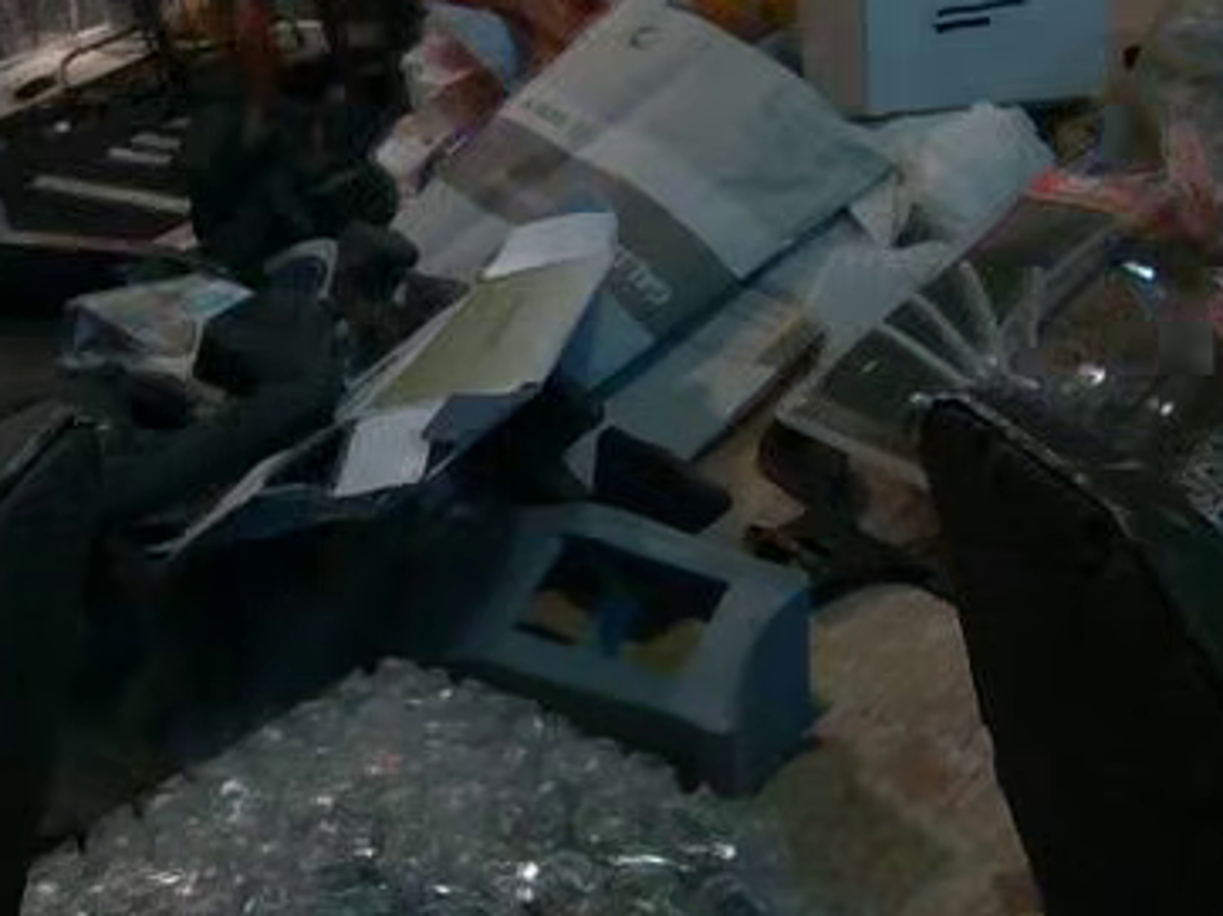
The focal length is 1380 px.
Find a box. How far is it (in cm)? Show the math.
Pixel: (978, 15)
Edges: (801, 31), (1107, 9)
Apparent size = √((1107 − 801)² + (31 − 9)²) = 307 px
Physical size ≈ 11.8 cm
Distance from the camera = focal length × physical size ÷ apparent size = 1380 × 11.8 ÷ 307 = 53.0 cm
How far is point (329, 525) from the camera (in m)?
0.322
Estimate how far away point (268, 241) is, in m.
0.575
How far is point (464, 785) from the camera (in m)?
0.235
